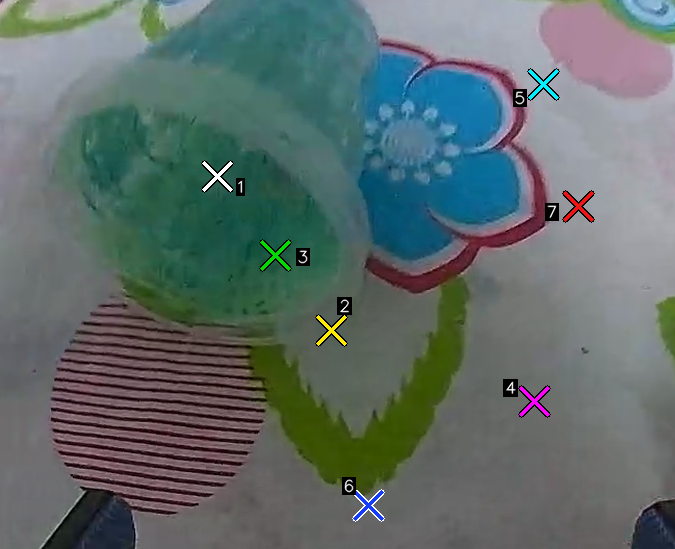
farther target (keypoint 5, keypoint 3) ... Keypoint 5
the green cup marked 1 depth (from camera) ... 16.9 centimeters
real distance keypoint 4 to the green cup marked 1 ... 10.2 centimeters
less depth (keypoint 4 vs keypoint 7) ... Keypoint 4
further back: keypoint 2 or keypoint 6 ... Keypoint 2
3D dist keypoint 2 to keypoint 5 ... 11.6 centimeters
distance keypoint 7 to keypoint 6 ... 10.7 centimeters
